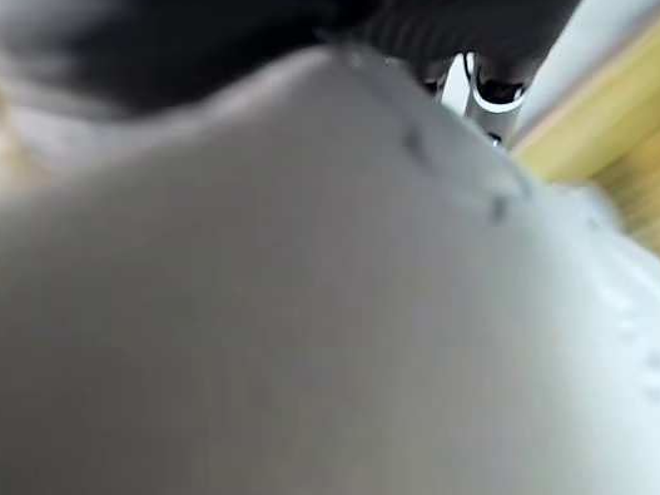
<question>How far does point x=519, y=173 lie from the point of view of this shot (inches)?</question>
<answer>That's 3.8 in.</answer>
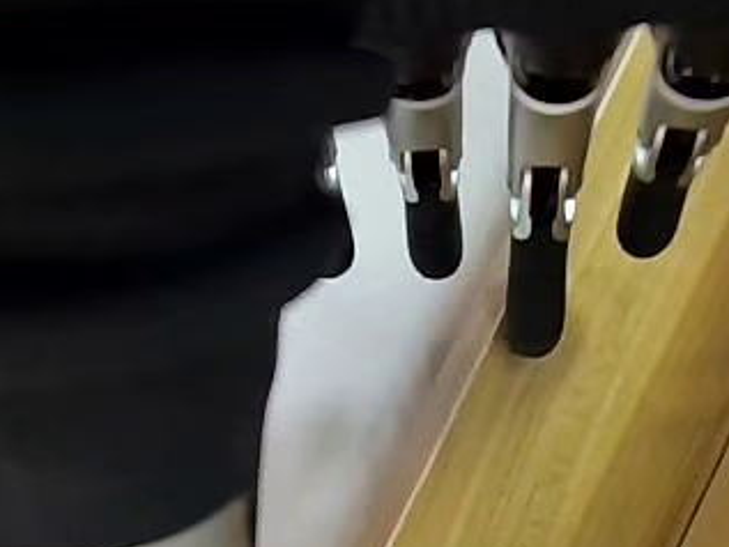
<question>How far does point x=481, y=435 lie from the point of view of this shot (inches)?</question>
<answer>That's 5.5 in.</answer>
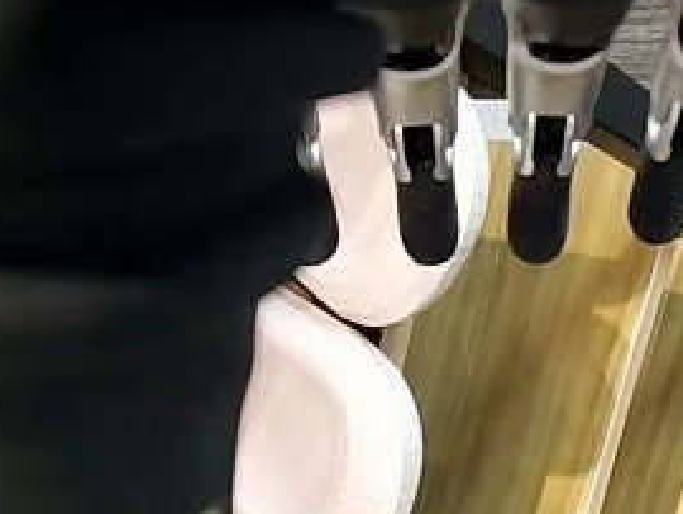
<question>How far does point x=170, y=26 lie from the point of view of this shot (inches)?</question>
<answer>That's 1.8 in.</answer>
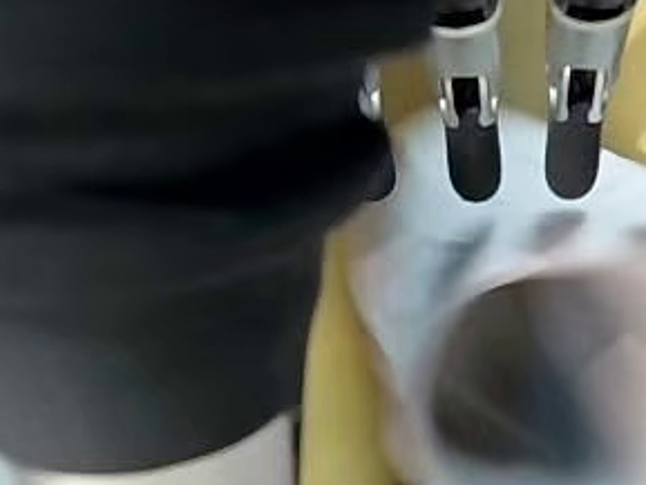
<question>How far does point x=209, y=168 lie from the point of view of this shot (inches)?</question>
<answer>That's 2.1 in.</answer>
